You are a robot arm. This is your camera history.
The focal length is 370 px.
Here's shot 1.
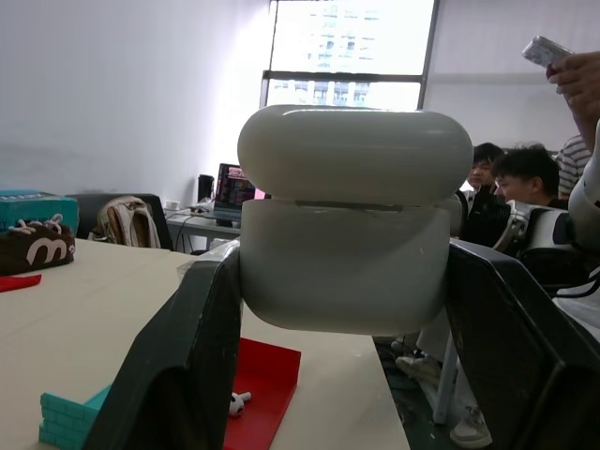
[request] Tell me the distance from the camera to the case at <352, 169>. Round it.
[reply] Around 0.08 meters
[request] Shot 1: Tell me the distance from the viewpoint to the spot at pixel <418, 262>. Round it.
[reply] Around 0.09 meters
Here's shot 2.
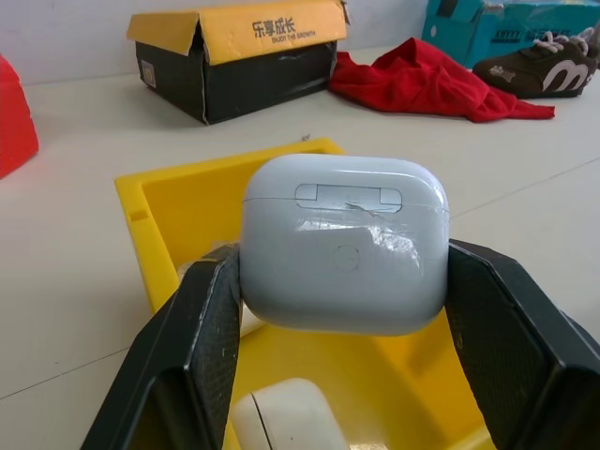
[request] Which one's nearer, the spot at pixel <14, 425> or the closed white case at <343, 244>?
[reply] The closed white case at <343, 244>
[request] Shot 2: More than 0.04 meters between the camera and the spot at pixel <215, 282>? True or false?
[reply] True
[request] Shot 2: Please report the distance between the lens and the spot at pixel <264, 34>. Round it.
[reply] Around 0.39 meters
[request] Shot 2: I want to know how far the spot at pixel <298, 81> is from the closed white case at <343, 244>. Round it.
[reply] Around 0.43 meters
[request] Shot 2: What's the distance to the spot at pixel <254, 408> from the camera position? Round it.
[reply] Around 0.16 meters
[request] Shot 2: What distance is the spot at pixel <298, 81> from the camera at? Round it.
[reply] Around 0.48 meters
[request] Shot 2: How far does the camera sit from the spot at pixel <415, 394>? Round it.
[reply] Around 0.18 meters
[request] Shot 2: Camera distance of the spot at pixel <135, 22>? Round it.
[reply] Around 0.42 meters
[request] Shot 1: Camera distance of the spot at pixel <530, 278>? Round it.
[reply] Around 0.07 meters
